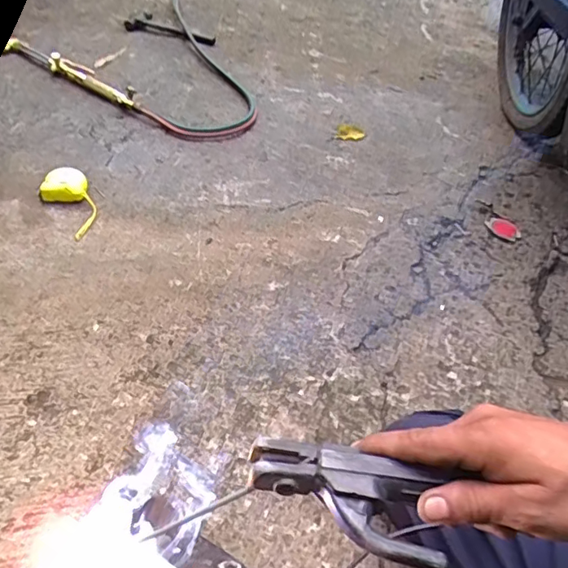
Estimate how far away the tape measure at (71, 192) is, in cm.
106.9
